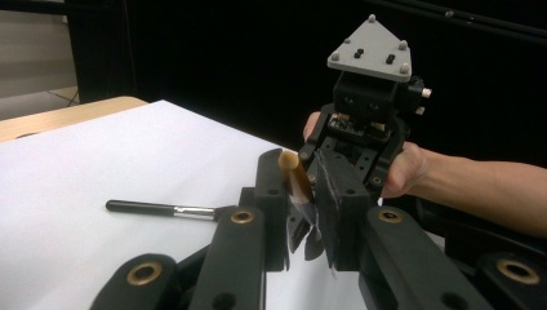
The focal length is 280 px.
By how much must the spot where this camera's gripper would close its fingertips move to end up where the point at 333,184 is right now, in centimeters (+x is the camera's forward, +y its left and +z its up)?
(-3.2, -0.8, -0.1)

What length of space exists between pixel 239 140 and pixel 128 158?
0.658 feet

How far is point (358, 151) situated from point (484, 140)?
36.34 inches

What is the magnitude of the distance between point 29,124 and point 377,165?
54.1cm

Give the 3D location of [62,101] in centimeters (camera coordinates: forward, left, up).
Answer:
(173.0, 132.1, 33.5)

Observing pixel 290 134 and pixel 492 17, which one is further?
pixel 290 134

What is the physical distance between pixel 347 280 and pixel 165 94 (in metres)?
1.271

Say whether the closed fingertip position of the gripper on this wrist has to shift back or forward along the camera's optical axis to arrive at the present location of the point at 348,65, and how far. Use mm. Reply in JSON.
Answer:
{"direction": "forward", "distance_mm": 76}

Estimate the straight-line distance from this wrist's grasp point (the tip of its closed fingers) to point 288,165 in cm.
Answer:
2.5

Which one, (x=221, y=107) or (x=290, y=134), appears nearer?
(x=290, y=134)

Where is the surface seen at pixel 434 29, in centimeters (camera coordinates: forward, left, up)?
(84.7, -48.8, 38.4)

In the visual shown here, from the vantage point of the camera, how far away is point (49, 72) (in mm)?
1420

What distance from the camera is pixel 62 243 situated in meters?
0.262

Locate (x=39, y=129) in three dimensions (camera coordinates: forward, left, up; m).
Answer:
(0.446, 0.377, 0.041)

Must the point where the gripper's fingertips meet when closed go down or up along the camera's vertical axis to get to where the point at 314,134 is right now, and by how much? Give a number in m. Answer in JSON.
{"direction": "up", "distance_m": 0.023}

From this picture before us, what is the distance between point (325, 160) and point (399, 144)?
13.2 cm

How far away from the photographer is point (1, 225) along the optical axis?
0.861 feet

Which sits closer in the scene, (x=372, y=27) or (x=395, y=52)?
(x=395, y=52)

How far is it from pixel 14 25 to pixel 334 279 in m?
1.670

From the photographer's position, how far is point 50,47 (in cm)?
138.3

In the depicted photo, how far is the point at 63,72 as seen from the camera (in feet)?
4.878

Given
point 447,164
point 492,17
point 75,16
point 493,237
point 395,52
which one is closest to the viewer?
point 395,52

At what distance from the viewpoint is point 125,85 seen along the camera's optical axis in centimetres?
138.1

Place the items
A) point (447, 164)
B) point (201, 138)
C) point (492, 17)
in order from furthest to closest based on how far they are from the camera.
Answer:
1. point (492, 17)
2. point (201, 138)
3. point (447, 164)

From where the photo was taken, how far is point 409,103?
0.199 m

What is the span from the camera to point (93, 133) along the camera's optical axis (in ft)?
1.431

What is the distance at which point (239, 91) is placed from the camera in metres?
1.151
